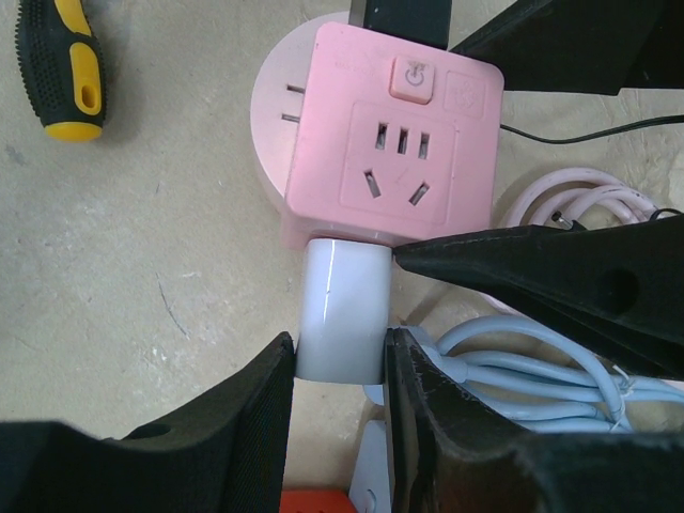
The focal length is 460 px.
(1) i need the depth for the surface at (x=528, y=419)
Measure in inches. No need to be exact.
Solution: 9
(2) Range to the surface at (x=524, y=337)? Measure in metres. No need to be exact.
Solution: 0.24
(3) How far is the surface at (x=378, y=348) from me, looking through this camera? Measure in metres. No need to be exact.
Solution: 0.13
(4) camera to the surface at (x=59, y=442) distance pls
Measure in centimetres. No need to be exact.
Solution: 4
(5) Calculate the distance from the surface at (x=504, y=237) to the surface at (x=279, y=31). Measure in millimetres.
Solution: 172
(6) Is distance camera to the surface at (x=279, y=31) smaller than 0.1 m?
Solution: No.
